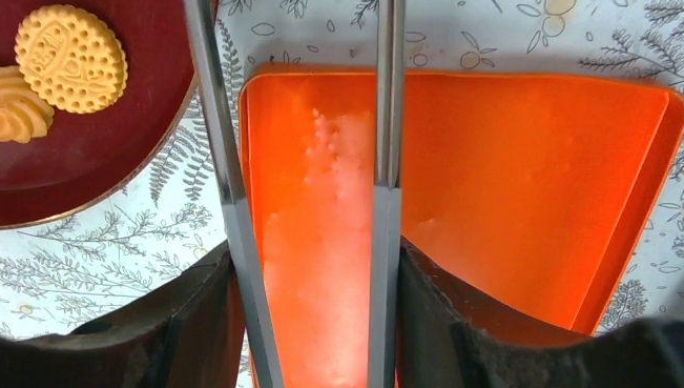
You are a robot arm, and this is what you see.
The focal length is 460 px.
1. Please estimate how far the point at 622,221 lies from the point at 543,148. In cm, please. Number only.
6.6
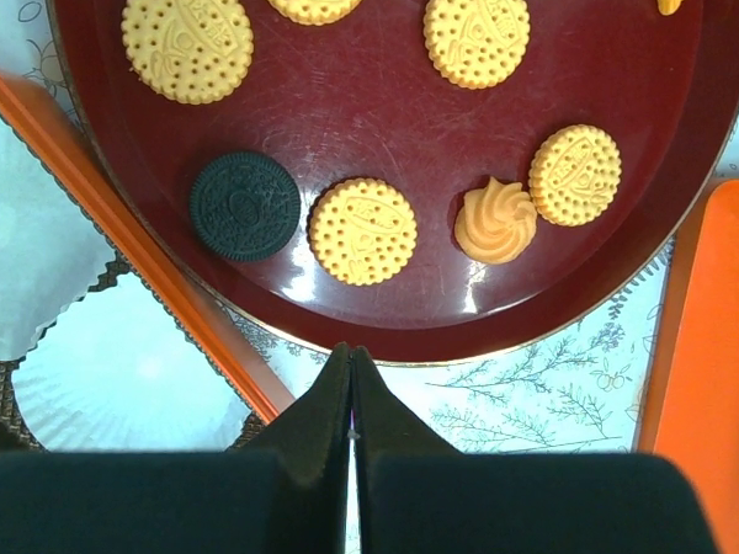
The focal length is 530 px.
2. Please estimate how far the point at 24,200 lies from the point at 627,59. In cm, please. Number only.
28.0
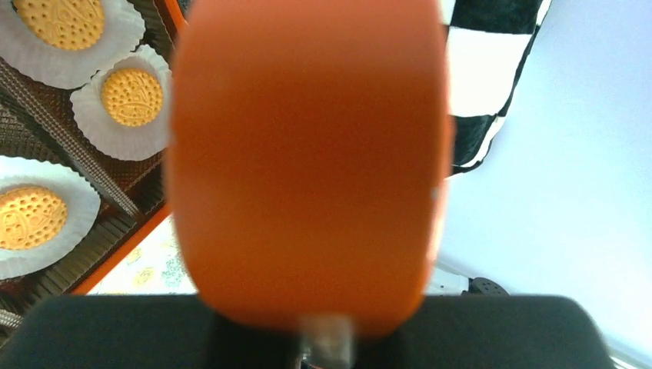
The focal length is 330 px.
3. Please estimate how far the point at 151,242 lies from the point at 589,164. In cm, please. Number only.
82.0
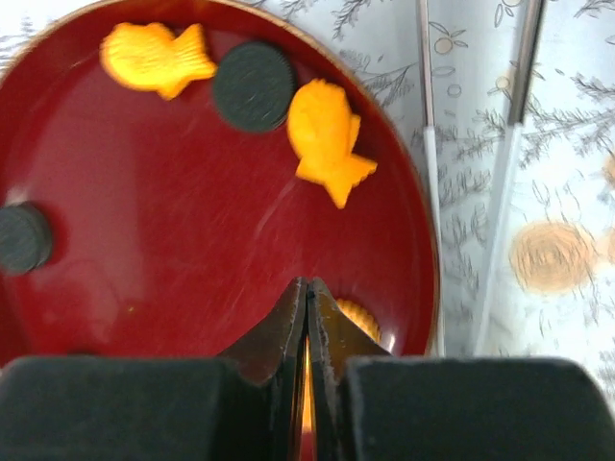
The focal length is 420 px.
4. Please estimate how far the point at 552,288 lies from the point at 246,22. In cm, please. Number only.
20.9
